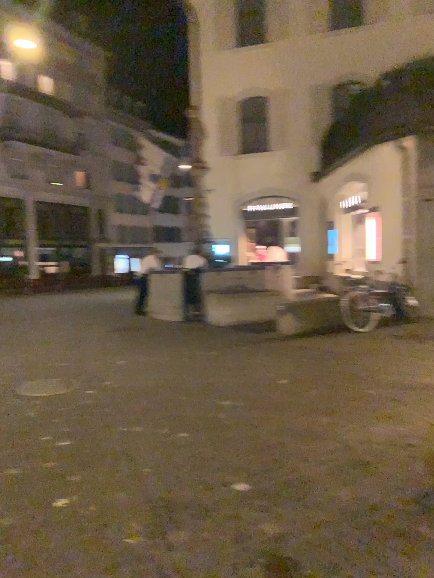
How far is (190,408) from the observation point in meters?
4.63

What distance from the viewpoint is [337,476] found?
3.16m

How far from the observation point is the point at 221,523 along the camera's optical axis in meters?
2.73

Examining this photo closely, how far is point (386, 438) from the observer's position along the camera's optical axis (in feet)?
12.0

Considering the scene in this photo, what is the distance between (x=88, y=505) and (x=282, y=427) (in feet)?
5.60

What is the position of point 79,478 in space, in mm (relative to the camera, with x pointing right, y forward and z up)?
(-953, 3346, -1366)

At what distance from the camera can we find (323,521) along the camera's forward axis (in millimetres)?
2684

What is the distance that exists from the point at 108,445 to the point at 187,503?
118cm

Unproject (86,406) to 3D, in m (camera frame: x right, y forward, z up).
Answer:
(-1.32, 4.88, -1.26)

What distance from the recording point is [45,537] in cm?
267

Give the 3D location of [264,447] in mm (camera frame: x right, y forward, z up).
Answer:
(370, 3670, -1257)

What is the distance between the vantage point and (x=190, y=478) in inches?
129

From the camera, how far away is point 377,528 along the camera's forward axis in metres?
2.58

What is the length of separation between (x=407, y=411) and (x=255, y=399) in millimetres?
1378

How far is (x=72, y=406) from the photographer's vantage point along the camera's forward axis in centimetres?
490
